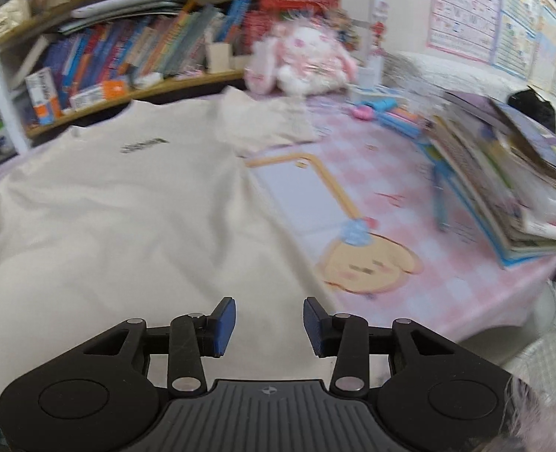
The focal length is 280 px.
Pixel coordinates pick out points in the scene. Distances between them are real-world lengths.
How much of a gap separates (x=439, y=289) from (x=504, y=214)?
13.1 centimetres

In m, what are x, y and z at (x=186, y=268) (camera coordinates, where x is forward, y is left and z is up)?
(0.245, 0.084, -0.039)

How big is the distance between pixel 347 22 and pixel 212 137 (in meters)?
0.482

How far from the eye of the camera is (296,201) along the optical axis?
0.310 m

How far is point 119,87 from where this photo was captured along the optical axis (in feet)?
1.682

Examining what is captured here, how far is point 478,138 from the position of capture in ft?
0.960

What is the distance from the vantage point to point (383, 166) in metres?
0.364

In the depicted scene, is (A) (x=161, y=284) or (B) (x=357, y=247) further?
(B) (x=357, y=247)

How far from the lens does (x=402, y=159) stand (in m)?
0.378

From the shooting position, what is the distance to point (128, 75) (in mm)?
542

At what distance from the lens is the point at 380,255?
0.840 feet

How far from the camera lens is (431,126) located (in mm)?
417

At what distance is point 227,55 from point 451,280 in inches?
24.20

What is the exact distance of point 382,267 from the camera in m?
0.247

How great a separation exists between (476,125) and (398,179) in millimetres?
147

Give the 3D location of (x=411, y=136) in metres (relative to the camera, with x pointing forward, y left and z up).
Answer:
(0.425, -0.231, 0.156)

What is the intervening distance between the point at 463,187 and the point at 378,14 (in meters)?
0.481

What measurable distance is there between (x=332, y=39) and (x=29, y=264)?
665mm

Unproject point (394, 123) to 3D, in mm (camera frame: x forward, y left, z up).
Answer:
(440, -208, 183)

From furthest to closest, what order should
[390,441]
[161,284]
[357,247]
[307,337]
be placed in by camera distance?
[357,247]
[161,284]
[307,337]
[390,441]

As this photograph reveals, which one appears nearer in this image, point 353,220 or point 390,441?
point 390,441

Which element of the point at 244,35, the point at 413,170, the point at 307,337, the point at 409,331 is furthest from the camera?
the point at 244,35

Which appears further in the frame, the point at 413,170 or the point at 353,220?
the point at 413,170
